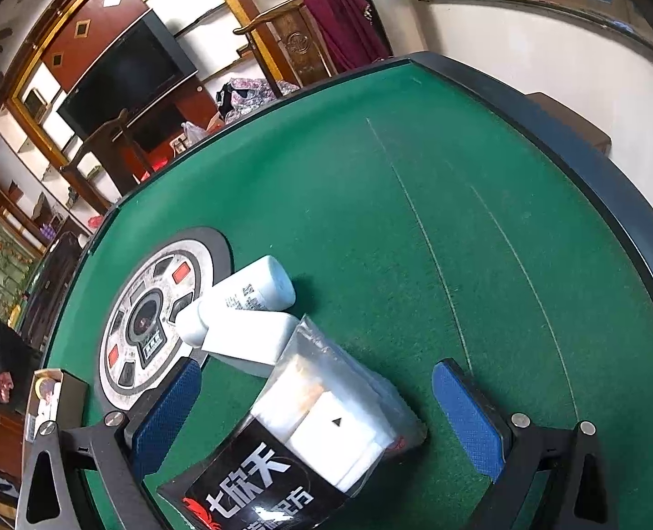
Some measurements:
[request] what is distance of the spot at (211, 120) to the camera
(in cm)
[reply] 180.5
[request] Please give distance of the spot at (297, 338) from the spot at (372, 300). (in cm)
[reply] 6.6
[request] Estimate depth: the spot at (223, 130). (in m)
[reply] 0.488
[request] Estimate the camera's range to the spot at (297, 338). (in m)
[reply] 0.110
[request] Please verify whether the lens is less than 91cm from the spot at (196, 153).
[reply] Yes
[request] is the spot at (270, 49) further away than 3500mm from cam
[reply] No
